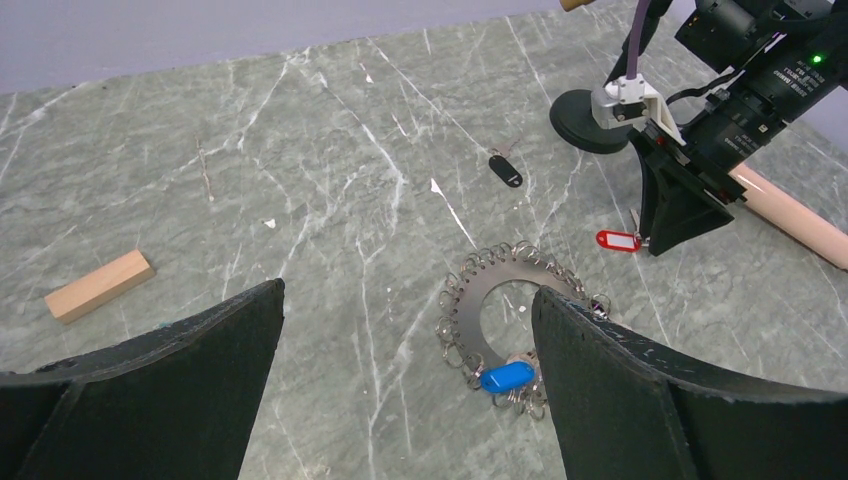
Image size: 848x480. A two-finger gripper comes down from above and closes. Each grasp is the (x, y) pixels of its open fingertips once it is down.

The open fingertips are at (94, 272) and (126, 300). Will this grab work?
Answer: Yes

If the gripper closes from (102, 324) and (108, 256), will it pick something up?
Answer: Yes

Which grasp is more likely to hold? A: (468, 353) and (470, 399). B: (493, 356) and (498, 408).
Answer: B

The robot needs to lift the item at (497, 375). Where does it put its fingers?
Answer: [[504, 354], [509, 409]]

